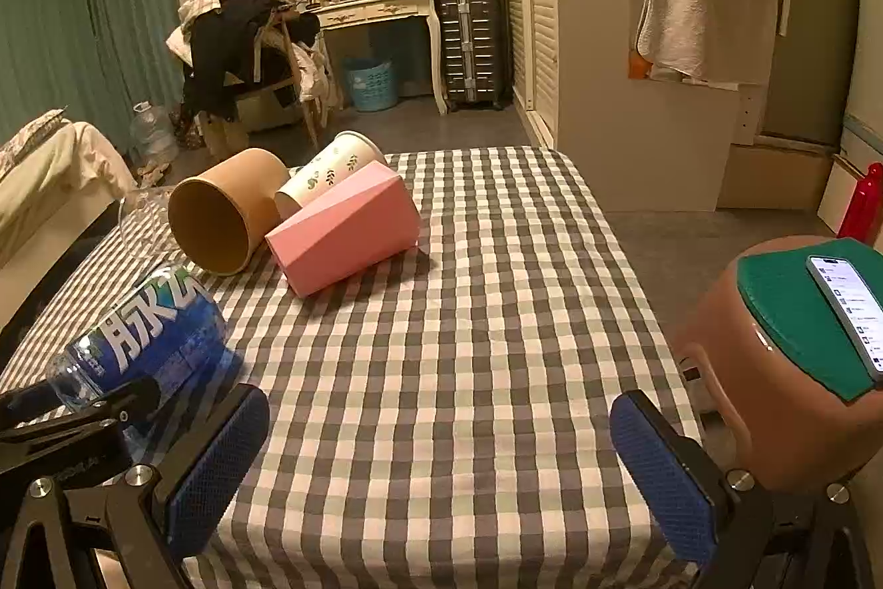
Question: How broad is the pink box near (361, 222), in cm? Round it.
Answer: I'd say 6 centimeters.

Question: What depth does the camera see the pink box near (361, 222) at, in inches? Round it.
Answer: Approximately 10 inches.

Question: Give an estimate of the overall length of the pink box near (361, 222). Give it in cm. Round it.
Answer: Roughly 10 centimeters at its longest.

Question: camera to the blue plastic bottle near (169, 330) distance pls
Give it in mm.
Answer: Close to 184 millimeters.

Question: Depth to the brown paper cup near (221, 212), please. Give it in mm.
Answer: It's 331 millimeters away.

